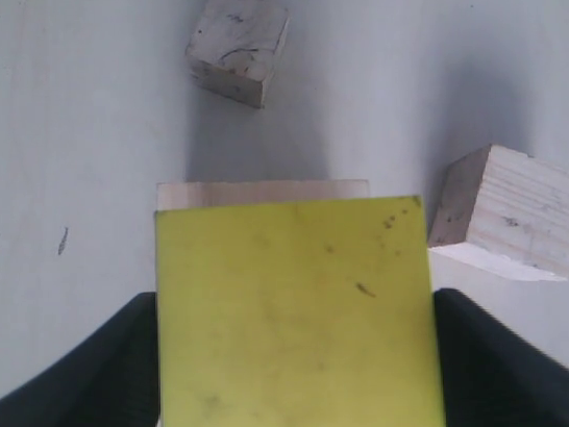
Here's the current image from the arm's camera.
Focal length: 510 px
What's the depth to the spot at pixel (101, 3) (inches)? 10.9 inches.
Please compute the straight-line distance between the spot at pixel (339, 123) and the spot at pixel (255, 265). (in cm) 18.8 centimeters.
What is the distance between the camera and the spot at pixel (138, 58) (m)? 0.274 meters.
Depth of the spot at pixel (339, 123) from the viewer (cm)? 27.8 centimeters.
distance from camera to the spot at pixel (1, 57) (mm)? 269 millimeters.
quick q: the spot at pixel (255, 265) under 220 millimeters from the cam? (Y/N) Y.
